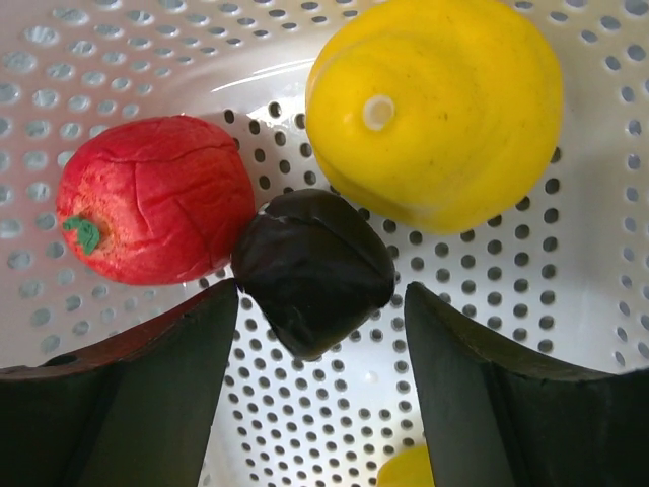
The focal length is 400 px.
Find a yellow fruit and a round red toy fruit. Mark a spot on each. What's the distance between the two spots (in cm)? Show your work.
Yellow fruit: pixel (436, 95), depth ≈ 7.5 cm
Round red toy fruit: pixel (156, 200), depth ≈ 12.3 cm
Offset in the image plane ≈ 7.6 cm
Depth offset = 12.3 − 7.5 = 4.8 cm
Distance = √(offset in the image plane² + depth offset²) = √(7.6² + 4.8²) = 9.0 cm
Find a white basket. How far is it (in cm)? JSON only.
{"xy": [553, 274], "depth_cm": 16.3}
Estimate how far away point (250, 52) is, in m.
0.153
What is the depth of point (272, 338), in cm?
20.6
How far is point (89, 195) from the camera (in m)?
0.123
